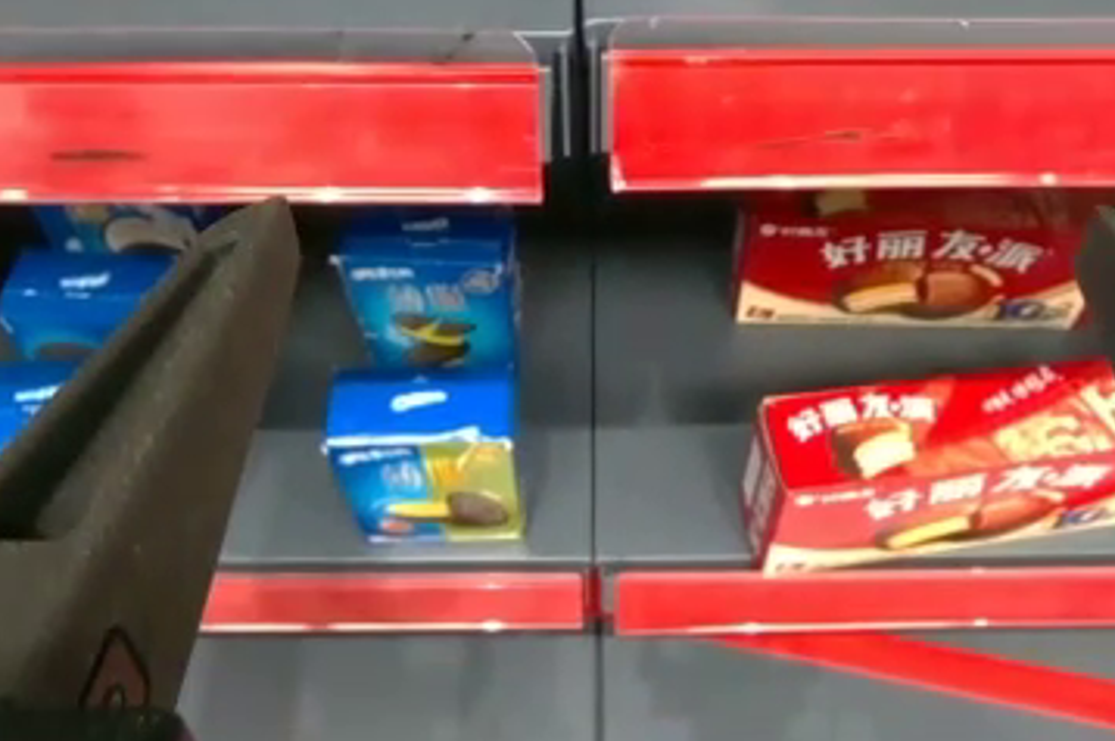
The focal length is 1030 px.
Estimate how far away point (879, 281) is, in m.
0.62
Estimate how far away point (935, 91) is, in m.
0.27
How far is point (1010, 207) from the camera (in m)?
0.58
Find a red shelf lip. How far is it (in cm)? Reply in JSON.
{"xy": [739, 116], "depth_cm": 27.3}
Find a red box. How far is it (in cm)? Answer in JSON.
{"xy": [942, 465], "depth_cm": 49.6}
